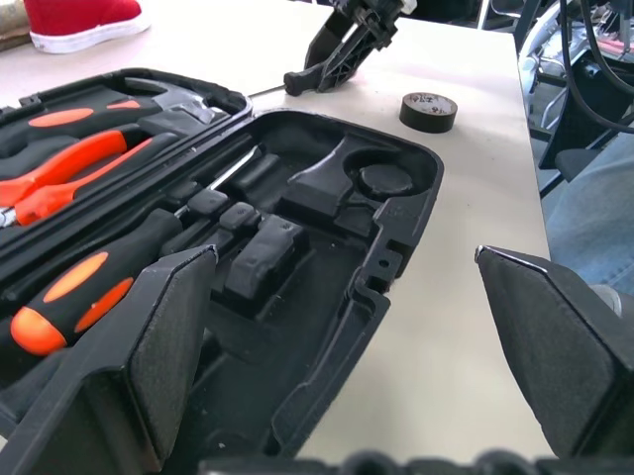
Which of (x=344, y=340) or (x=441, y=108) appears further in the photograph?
(x=441, y=108)

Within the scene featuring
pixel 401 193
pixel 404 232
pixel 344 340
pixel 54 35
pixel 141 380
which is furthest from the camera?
pixel 54 35

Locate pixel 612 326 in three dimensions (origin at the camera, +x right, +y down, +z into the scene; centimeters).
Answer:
(4.8, 1.4, 6.2)

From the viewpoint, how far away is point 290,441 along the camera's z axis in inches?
4.69

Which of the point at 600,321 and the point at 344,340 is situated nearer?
the point at 600,321

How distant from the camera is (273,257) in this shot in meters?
0.185

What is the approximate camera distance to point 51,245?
174 millimetres

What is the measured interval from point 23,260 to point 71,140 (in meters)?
0.116

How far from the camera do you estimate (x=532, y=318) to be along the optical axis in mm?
77

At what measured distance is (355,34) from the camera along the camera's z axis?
0.369 m

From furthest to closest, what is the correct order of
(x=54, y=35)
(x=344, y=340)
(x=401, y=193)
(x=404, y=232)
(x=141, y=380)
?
(x=54, y=35)
(x=401, y=193)
(x=404, y=232)
(x=344, y=340)
(x=141, y=380)

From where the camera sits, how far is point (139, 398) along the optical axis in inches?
2.39

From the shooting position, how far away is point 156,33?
1.700ft

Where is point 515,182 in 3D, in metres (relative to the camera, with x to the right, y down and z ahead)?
(0.147, -0.043, 0.289)

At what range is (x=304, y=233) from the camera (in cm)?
20.2

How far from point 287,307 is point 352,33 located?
0.305m

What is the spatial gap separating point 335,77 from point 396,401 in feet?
1.081

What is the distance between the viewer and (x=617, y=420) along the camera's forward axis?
6.0 cm

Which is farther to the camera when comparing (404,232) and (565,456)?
(404,232)

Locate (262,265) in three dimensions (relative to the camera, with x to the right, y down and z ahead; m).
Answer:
(-0.025, 0.012, 0.180)

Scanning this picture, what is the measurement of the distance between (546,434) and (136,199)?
20.1 centimetres

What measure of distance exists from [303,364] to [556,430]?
10.6 centimetres
